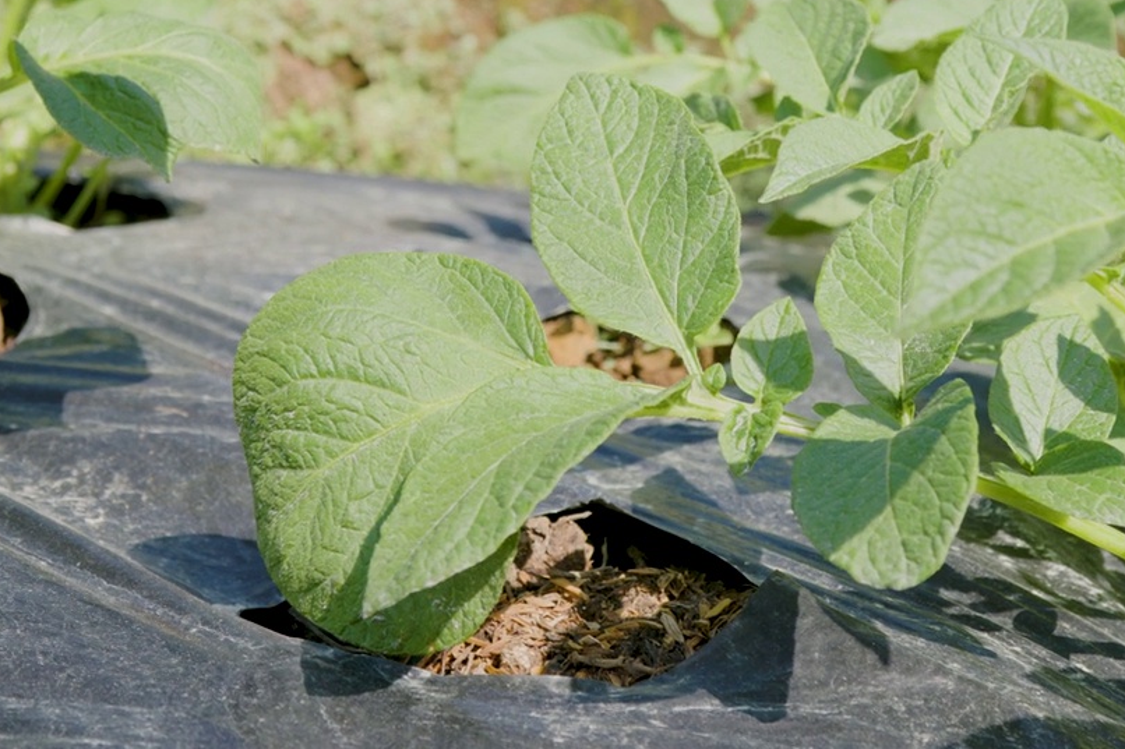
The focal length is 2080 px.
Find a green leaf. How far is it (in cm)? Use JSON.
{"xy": [370, 426], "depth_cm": 43.7}
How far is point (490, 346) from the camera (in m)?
0.449
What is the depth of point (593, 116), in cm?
45.9
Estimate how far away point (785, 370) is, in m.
0.445
